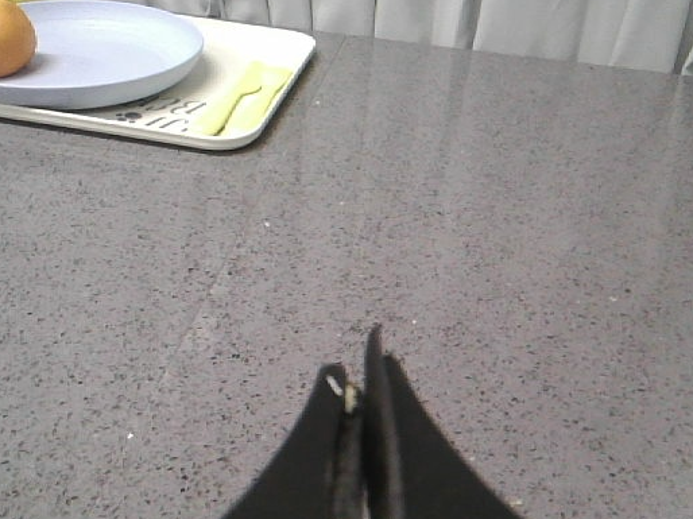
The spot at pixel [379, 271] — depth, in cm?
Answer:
38.7 cm.
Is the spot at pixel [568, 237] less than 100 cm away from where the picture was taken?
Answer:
yes
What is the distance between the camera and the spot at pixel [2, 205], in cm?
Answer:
41.2 cm.
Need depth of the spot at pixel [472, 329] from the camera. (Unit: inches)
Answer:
Somewhere near 13.9 in.
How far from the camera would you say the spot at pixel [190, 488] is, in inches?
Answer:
It's 10.5 in away.
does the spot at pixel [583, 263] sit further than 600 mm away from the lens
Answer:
no
